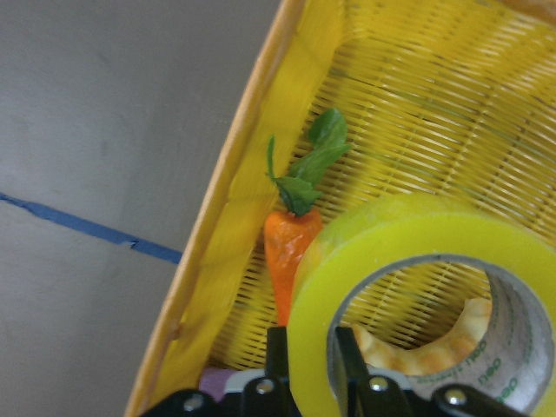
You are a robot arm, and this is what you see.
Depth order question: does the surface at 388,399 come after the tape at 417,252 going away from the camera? No
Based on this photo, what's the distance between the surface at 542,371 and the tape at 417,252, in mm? Approx. 73 mm
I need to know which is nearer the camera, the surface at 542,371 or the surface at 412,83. The surface at 542,371
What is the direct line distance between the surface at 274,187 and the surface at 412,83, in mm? Approx. 109 mm
